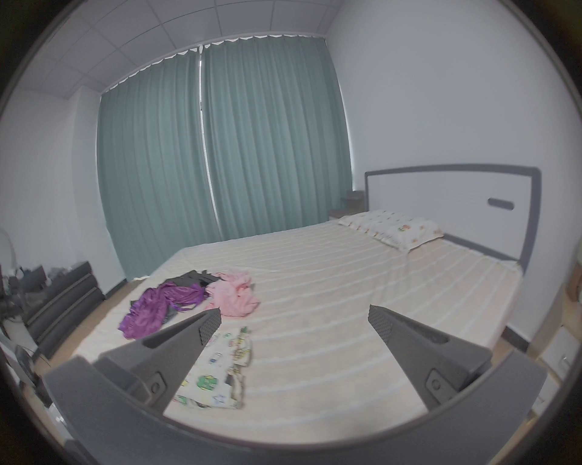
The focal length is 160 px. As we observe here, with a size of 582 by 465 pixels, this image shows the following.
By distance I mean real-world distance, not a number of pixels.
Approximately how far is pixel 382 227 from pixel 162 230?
223.3cm

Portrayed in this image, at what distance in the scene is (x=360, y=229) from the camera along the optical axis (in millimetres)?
1136

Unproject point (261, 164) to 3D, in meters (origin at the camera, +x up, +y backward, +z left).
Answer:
(0.751, -1.630, 0.329)

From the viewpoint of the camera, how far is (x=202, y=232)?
1660mm

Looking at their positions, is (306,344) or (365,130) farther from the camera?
(365,130)

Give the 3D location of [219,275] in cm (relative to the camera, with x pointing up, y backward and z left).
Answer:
(-20.6, -71.6, 34.9)

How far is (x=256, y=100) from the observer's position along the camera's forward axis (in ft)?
4.648

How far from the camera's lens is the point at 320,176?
180.3 centimetres

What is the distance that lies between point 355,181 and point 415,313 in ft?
5.653

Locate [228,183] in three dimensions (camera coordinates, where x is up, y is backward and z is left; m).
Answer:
(0.546, -1.611, 0.692)

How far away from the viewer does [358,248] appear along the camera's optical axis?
0.882 metres

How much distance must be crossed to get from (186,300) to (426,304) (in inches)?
35.63

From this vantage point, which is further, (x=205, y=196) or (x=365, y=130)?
(x=205, y=196)

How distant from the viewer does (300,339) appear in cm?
38.0

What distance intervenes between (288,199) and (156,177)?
62.04 inches

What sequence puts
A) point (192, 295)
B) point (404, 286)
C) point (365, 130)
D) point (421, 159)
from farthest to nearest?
point (365, 130)
point (421, 159)
point (192, 295)
point (404, 286)

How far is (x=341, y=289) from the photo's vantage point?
56.7 centimetres

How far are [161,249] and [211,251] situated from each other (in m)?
1.035

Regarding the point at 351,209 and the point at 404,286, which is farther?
the point at 351,209

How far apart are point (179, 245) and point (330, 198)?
1966 millimetres

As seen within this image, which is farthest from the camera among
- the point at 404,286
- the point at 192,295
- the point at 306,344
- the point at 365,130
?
the point at 365,130

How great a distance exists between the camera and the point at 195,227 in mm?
1642

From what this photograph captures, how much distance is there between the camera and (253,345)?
377 mm
